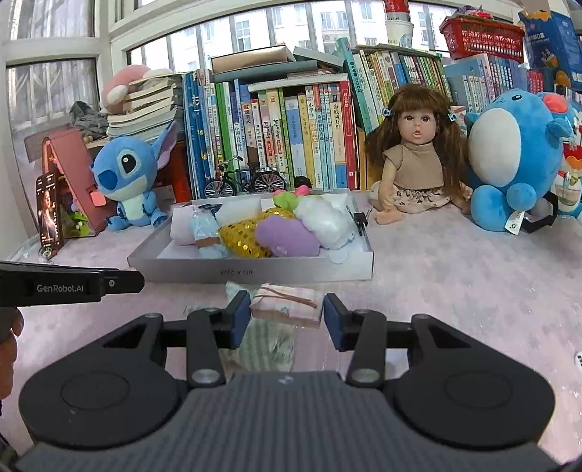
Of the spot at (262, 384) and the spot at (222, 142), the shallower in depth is the spot at (262, 384).
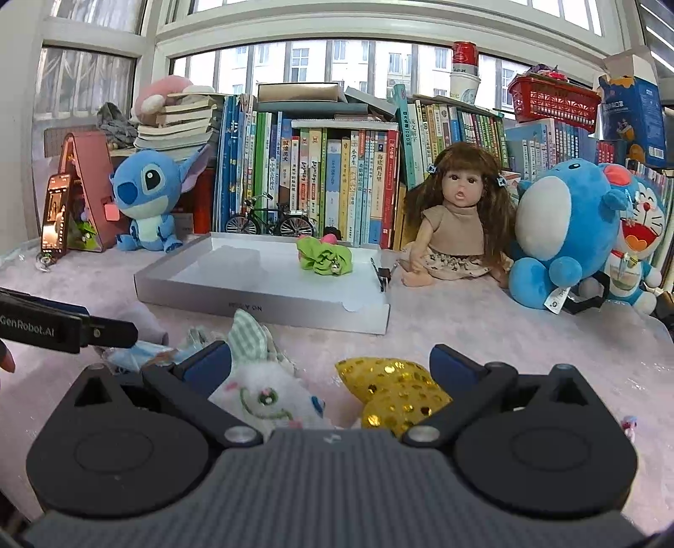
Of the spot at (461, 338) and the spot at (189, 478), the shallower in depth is the spot at (189, 478).
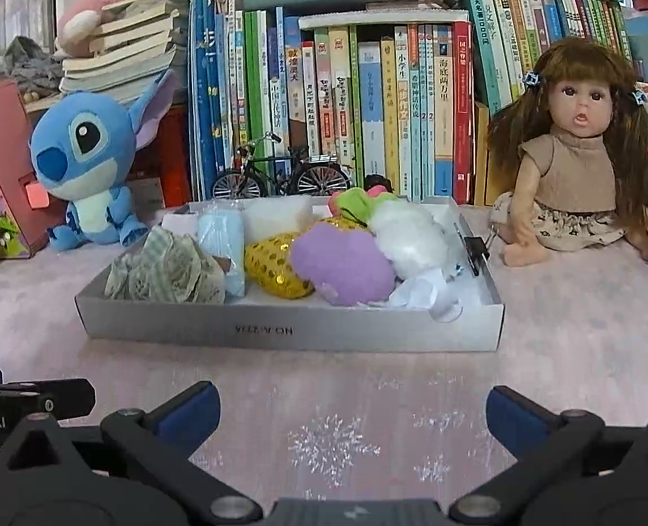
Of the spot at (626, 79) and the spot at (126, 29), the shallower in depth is the spot at (626, 79).
